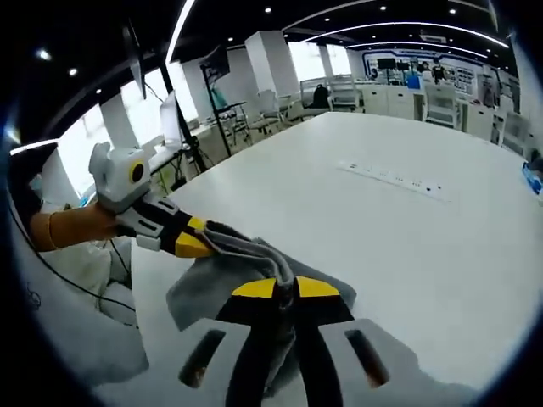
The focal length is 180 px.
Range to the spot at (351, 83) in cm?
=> 213.3 cm
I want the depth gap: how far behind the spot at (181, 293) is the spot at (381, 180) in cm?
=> 14.8 cm
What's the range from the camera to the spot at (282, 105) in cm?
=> 334.0 cm
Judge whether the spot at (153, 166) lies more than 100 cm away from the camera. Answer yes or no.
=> no
